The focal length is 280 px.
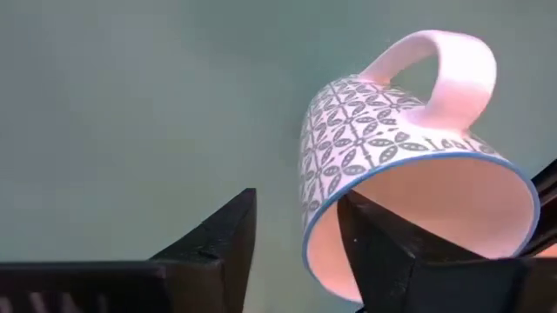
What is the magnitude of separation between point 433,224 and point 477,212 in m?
0.020

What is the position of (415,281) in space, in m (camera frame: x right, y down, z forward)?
(0.030, 0.027, 0.061)

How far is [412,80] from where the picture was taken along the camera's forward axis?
17.3 cm

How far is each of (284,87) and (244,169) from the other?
0.068 meters

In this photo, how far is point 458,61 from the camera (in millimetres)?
82

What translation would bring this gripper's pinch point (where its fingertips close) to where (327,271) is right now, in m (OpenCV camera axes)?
(0.010, 0.028, 0.006)

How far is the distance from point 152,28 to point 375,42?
0.417 feet

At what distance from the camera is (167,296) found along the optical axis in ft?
0.121

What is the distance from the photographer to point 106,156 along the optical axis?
204mm

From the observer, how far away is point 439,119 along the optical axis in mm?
88

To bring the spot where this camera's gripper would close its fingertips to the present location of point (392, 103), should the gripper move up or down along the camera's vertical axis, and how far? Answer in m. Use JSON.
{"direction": "up", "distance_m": 0.039}

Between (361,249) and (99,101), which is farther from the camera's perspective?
(99,101)

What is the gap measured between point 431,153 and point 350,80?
0.279 feet

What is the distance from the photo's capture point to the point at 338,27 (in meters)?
0.158

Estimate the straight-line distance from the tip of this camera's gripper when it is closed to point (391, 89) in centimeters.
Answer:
7.0

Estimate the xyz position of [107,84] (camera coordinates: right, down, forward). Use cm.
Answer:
(-10.7, -4.5, 17.7)

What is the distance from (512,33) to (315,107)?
120 millimetres

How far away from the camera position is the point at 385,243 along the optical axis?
73 mm

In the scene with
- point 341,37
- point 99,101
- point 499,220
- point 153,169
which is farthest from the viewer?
point 153,169

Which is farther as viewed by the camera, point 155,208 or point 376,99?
point 155,208

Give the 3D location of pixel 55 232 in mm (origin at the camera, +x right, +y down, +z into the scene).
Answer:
(-197, 67, 247)

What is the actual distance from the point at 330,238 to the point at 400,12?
12.7 cm

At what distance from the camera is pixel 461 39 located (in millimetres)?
86

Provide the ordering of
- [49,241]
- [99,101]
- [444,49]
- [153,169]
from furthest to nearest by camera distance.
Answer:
[49,241] → [153,169] → [99,101] → [444,49]

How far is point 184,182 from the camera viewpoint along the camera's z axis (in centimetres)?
21.5

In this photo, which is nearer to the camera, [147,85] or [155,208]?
[147,85]

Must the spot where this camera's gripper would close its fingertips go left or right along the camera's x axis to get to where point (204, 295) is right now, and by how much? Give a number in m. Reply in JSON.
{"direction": "left", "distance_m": 0.024}
